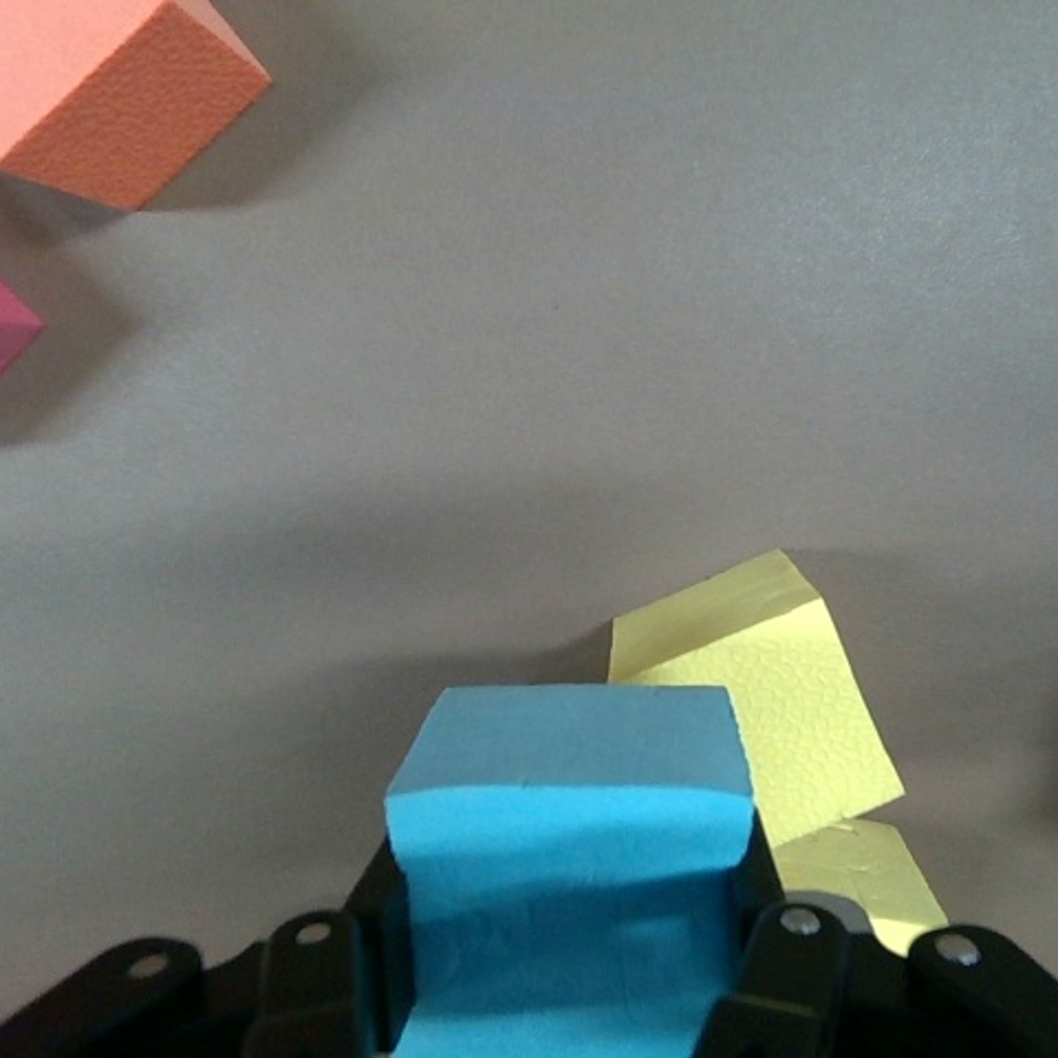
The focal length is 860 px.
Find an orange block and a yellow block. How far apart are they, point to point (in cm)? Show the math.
Orange block: at (84, 98), depth ≈ 20.4 cm
Yellow block: at (750, 629), depth ≈ 22.0 cm
Difference across the image ≈ 20.8 cm
Depth difference = 22.0 - 20.4 = 1.6 cm
Straight-line distance = √(difference across the image² + depth difference²) = √(20.8² + 1.6²) = 20.9 cm
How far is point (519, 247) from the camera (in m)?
0.26
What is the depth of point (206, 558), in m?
0.28
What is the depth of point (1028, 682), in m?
0.29
